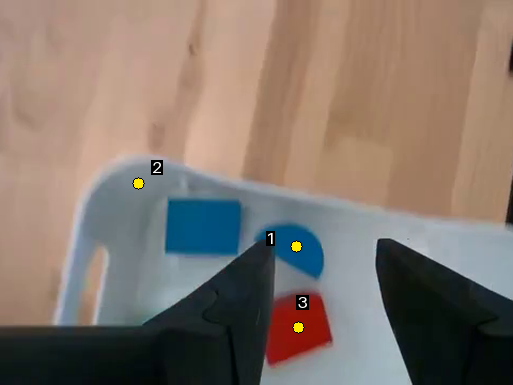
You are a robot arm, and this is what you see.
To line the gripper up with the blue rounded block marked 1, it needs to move 0.6 cm left.
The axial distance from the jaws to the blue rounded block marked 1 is 9.7 cm.
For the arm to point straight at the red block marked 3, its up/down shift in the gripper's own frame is 8.5 cm down.
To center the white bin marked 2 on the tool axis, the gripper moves 7.8 cm left and 0.8 cm up.
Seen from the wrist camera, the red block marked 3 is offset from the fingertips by 0.5 cm left.
